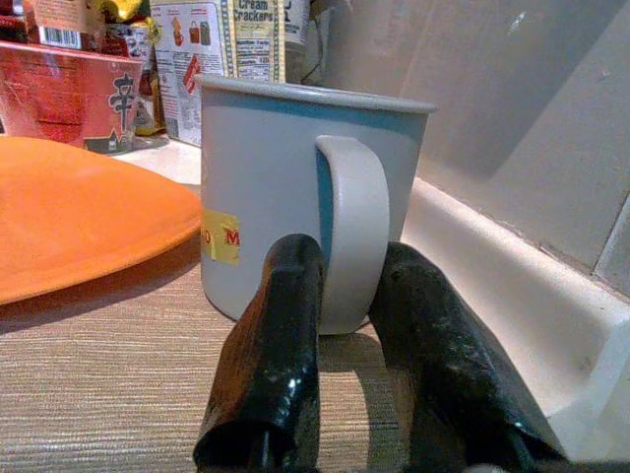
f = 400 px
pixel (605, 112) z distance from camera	0.121 m
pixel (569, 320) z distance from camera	0.121 m
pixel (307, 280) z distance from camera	0.081 m
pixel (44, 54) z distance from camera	0.292 m
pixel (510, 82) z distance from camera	0.164 m
